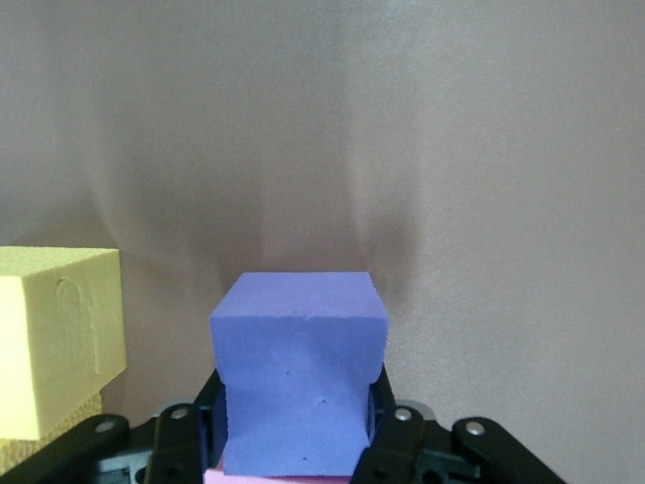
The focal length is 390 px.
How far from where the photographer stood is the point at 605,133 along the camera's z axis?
0.562ft

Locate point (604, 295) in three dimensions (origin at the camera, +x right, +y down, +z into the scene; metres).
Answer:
(0.131, 0.023, 0.182)

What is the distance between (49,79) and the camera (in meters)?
0.181

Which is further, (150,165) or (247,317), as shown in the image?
(150,165)

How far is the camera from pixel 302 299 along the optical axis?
14.1 cm

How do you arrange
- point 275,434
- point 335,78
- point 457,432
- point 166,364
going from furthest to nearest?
point 166,364 > point 335,78 > point 275,434 > point 457,432

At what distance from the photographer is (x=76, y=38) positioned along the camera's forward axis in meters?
0.177

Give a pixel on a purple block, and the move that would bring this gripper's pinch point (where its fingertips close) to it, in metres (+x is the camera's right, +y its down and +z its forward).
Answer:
(297, 383), offset (0.001, -0.016, -0.033)

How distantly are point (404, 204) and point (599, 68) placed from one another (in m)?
0.101

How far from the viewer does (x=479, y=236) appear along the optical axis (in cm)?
18.1

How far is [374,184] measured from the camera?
0.180 m

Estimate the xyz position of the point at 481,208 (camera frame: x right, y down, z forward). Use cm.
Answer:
(7.1, -1.7, 17.9)

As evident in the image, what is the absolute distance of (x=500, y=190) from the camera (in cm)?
17.7

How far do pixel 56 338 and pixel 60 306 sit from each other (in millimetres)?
12

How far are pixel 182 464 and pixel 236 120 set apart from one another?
14.1 centimetres

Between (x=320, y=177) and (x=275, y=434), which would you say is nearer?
(x=275, y=434)

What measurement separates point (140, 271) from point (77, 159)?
0.200 feet

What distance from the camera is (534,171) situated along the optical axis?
0.175 m
